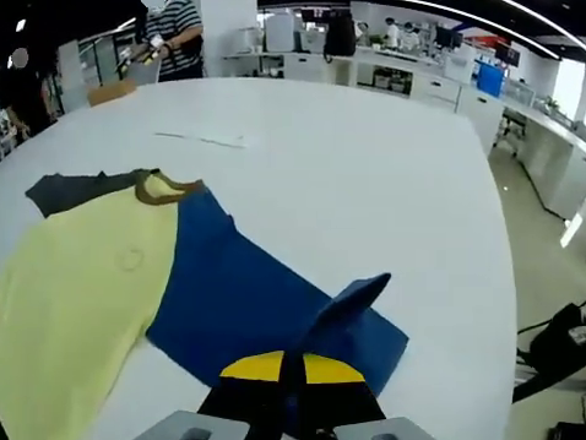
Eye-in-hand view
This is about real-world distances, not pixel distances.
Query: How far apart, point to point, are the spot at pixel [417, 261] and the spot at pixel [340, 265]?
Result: Close to 0.085 meters.
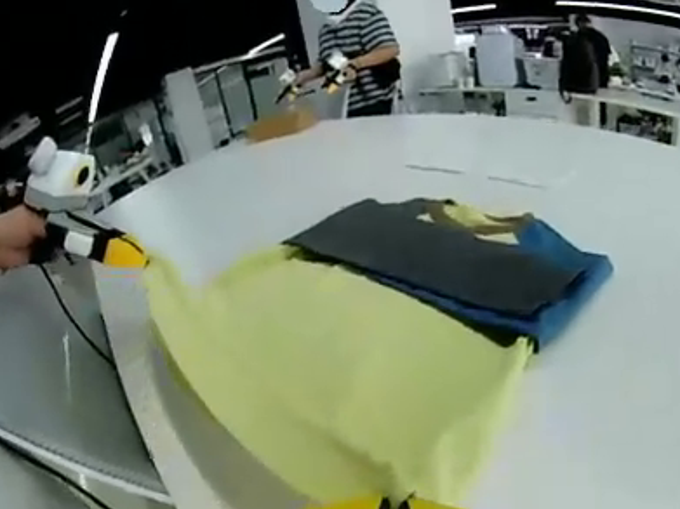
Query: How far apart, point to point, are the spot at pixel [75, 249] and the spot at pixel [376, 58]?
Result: Close to 1.622 meters.
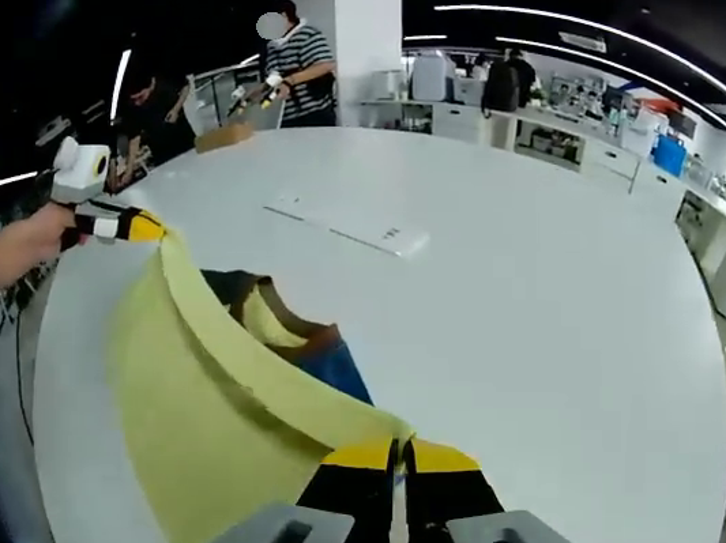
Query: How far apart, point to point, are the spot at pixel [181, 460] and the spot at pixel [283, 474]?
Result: Close to 0.085 meters.
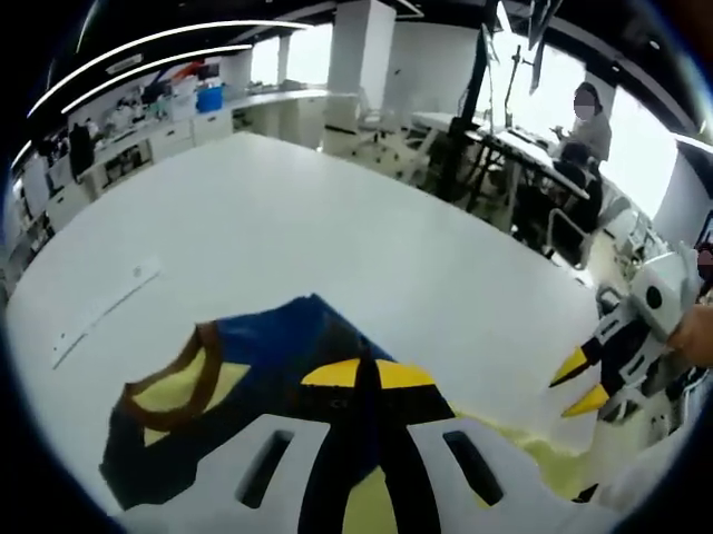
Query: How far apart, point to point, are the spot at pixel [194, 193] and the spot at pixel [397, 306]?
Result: Close to 0.434 meters.
